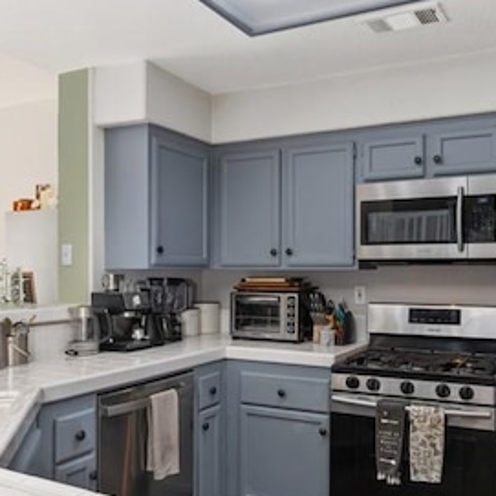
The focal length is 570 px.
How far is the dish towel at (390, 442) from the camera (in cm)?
251.6
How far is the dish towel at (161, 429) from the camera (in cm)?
253.5
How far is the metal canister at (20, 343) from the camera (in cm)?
261.0
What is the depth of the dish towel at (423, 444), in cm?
244.5
